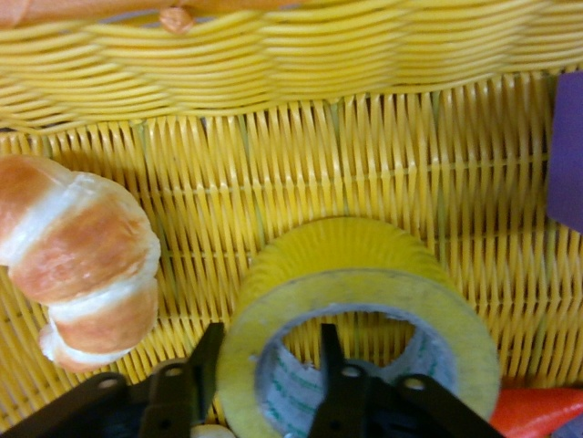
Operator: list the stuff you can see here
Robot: croissant, tape roll, yellow basket, black gripper, purple object, red object
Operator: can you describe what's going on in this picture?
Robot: a black gripper is reaching into a yellow woven basket, with its fingers at a roll of yellow tape. a croissant sits off to the left, and parts of a purple thing and a red thing show at the right edge.
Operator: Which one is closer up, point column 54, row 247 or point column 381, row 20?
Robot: Point column 381, row 20.
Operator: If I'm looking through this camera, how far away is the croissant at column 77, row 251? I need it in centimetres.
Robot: 12.7 cm.
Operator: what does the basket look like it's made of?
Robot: it looks like woven strands of yellow plastic or wicker.
